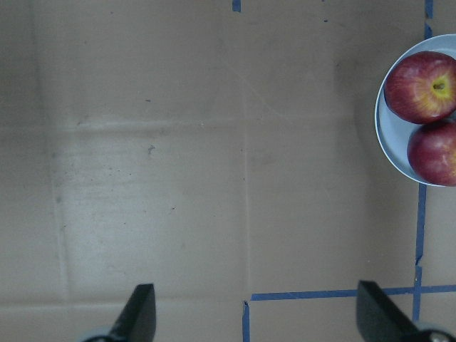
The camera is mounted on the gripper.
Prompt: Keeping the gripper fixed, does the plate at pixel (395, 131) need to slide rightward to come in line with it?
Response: no

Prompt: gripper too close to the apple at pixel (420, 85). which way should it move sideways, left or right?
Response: left

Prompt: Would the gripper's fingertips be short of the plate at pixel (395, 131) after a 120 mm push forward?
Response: yes

